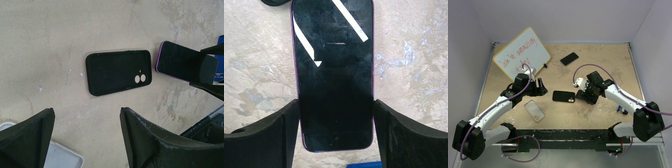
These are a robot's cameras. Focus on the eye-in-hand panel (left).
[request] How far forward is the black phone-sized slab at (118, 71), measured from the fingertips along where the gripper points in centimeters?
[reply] 13.6 cm along the approach axis.
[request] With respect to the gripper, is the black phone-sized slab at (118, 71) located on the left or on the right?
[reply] Confirmed: right.
